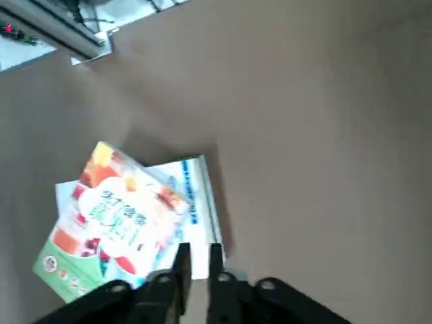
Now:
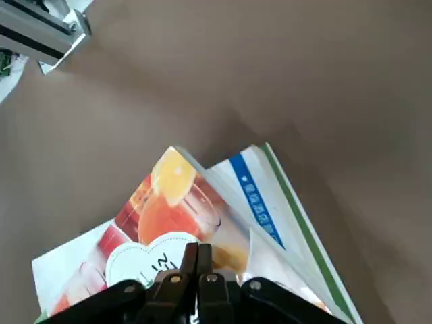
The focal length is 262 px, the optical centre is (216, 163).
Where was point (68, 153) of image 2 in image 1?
[80, 122]
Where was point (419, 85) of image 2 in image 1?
[269, 150]
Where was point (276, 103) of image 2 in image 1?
[211, 137]
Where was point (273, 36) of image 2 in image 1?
[219, 103]
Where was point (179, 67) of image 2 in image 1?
[166, 98]
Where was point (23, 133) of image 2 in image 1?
[44, 96]
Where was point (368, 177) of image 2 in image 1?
[239, 183]
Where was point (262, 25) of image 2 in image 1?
[215, 95]
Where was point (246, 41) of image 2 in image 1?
[205, 99]
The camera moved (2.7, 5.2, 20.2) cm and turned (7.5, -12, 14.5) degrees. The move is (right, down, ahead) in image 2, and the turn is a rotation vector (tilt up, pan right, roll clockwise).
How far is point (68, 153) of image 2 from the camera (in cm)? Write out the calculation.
Match in image 1: (80, 122)
Lens distortion: small
With the camera's turn undone = (80, 122) rotated by (-7.5, 12, -14.5) degrees = (142, 184)
Shift in x = 142 − 68 = 74 px
Pixels from centre = 142 − 216 = -74 px
Depth = (focal length × move right − pixels from centre × move ahead) / shift = (262 × 2.7 − (-74) × 20.2) / 74 = (707.4 − (-1494.8)) / 74 = 2202.2 / 74 = 29.8 cm
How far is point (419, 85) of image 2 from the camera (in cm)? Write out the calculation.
Match in image 1: (269, 150)
Lens distortion: small
With the camera's turn undone = (269, 150) rotated by (-7.5, 12, -14.5) degrees = (328, 163)
Shift in x = 328 − 419 = -91 px
Pixels from centre = 328 − 216 = 112 px
Depth = (focal length × move right − pixels from centre × move ahead) / shift = (262 × 2.7 − 112 × 20.2) / (-91) = (707.4 − 2262.4) / (-91) = -1555 / (-91) = 17.1 cm
